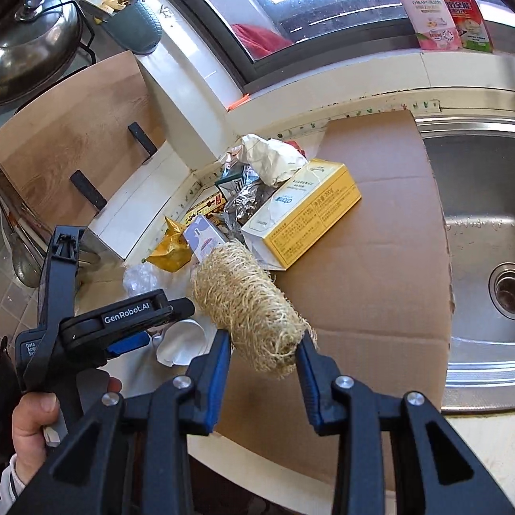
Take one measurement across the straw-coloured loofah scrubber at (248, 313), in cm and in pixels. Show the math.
True span ≈ 3.2 cm
Endpoints: (229, 332), (276, 287)
Span in pixels = √((276 - 229)² + (332 - 287)²) = 65 px
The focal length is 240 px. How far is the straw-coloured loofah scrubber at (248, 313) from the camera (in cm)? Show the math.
Distance from the camera = focal length × true span / span in pixels = 240 × 3.2 / 65 = 11.8 cm
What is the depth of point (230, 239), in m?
0.26
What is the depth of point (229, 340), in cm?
11.2
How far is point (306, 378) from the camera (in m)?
0.08
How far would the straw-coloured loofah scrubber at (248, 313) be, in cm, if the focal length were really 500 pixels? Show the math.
Distance from the camera = focal length × true span / span in pixels = 500 × 3.2 / 65 = 24.6 cm
